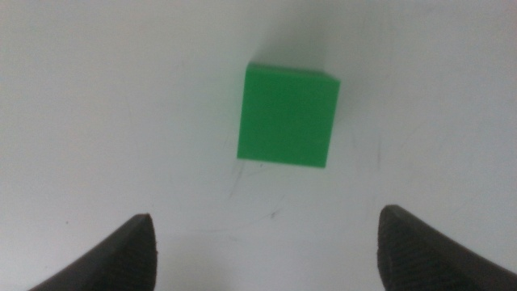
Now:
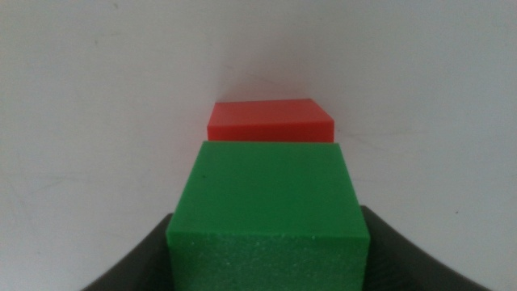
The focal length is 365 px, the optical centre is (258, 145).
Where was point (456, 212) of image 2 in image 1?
out of view
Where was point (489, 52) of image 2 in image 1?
out of view
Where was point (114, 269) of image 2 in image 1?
on the gripper
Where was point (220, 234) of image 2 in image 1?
moved
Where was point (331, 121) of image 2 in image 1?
moved
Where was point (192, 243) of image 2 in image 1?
moved
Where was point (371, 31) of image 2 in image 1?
out of view
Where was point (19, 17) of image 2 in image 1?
out of view
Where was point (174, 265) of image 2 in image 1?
on the gripper
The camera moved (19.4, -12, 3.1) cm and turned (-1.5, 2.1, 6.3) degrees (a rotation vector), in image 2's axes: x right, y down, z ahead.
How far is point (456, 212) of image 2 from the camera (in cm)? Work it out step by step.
In image 1: out of view, so can't triangulate
Depth ≈ 21.5 cm
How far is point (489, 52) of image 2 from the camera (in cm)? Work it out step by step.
In image 1: out of view, so can't triangulate
Depth ≈ 19.0 cm
